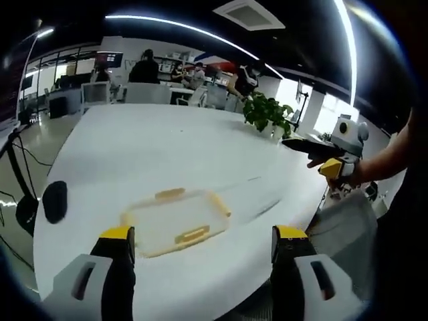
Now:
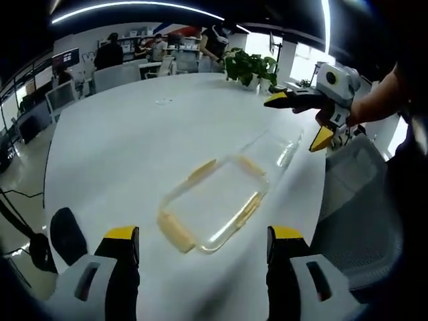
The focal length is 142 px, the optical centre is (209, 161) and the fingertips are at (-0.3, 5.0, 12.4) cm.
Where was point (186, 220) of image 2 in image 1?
[140, 225]
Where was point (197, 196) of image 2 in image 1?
[158, 212]
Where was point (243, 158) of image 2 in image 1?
[215, 195]
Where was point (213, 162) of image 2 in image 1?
[181, 190]
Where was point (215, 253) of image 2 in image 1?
[149, 258]
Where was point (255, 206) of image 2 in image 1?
[203, 237]
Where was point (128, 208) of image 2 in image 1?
[104, 202]
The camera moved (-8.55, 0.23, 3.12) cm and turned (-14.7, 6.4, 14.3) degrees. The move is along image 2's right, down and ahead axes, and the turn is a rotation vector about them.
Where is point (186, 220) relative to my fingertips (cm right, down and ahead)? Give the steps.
Same point in image 1: (140, 225)
Lens distortion: too large to triangulate
Depth by eye: about 18.6 cm
Right of the camera: about -3.3 cm
Down from the camera: about 8.2 cm
Offset = (right, down, depth) - fingertips = (-3.3, 8.2, 18.6) - (-0.3, 5.0, 12.4) = (-3.0, 3.2, 6.2) cm
Between the fingers? no
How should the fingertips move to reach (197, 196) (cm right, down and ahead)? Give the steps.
Same point in image 1: (158, 212)
Lens distortion: too large to triangulate
Depth by eye: about 21.8 cm
Right of the camera = (x - centre x) * depth / focal length = (197 - 209) * 21.8 / 142 = -1.8 cm
Down from the camera = (y - centre y) * depth / focal length = (196 - 161) * 21.8 / 142 = 5.4 cm
Offset = (right, down, depth) - fingertips = (-1.8, 5.4, 21.8) - (-0.3, 5.0, 12.4) = (-1.5, 0.4, 9.4) cm
Between the fingers? no
